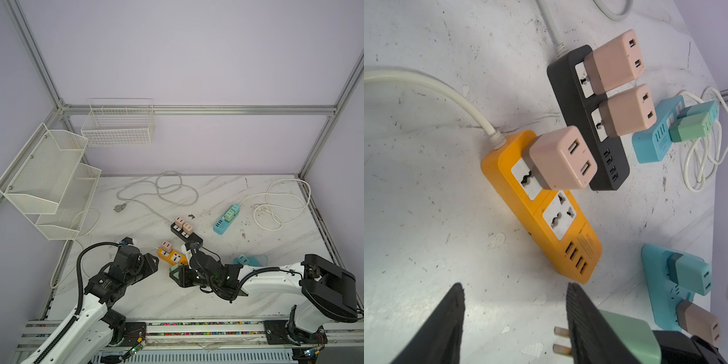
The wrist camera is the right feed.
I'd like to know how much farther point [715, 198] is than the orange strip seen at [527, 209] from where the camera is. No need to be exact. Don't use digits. five hundred fifty-seven millimetres
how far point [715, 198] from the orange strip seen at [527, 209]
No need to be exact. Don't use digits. seven hundred eighty-two millimetres
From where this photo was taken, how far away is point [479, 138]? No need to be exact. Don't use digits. one hundred seventy-eight millimetres
